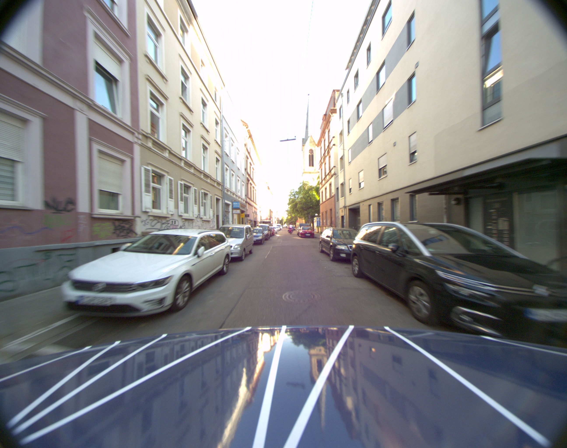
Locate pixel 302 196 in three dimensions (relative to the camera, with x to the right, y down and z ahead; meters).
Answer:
(4.12, -6.72, 45.10)

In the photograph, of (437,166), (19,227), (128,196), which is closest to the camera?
(19,227)

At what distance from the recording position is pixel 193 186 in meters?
12.4

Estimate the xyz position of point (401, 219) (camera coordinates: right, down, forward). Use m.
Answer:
(6.19, -0.37, 10.54)

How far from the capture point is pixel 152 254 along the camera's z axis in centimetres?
465

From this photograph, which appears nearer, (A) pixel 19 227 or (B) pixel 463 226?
(A) pixel 19 227

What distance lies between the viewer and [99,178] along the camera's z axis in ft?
20.8

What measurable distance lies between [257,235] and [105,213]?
11095mm

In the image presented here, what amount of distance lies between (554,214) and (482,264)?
3.47m

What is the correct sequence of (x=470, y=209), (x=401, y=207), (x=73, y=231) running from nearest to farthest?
(x=73, y=231)
(x=470, y=209)
(x=401, y=207)

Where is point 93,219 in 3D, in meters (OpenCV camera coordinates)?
(-5.62, -0.21, 5.87)

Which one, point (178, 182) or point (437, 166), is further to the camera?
point (178, 182)

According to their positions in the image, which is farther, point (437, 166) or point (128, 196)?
point (437, 166)

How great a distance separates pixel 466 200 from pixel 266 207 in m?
54.7

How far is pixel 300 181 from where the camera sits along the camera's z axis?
4865 centimetres

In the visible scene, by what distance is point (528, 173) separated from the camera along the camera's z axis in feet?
13.1

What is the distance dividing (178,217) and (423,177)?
12.0 metres

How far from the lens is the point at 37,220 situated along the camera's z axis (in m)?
4.55

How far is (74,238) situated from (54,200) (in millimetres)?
1058

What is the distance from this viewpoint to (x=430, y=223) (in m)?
8.43

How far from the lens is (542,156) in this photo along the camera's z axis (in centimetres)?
471

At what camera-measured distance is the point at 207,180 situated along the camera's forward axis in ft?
47.6

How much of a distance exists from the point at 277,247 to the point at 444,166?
10.7m
